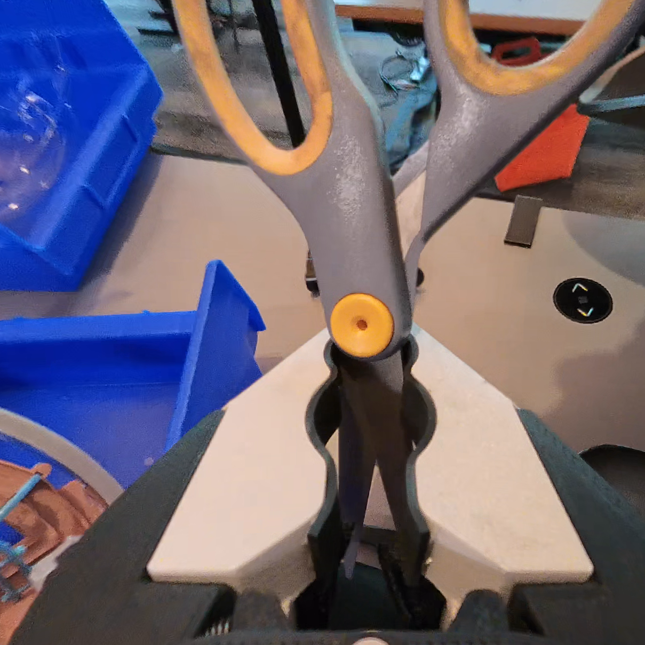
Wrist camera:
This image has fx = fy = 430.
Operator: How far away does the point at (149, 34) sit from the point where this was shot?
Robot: I'd say 287.8cm.
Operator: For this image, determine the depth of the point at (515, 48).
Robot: 167.6cm from the camera.
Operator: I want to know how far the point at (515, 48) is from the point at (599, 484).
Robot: Straight line: 204.3cm.
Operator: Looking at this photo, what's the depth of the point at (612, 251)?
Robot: It's roughly 27.1cm from the lens.
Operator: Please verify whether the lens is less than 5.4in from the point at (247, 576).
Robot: Yes
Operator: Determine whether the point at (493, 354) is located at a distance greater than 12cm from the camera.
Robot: Yes
